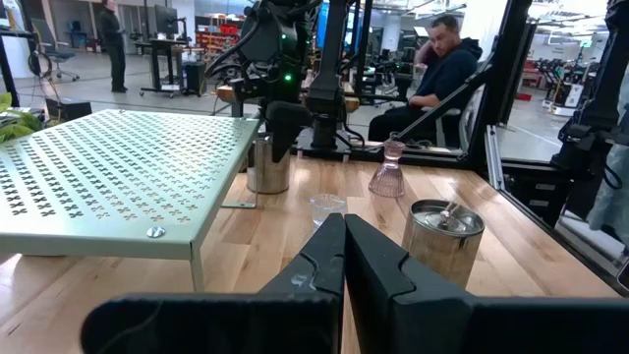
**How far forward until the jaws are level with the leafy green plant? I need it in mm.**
241

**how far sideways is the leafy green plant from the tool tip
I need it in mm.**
left: 328

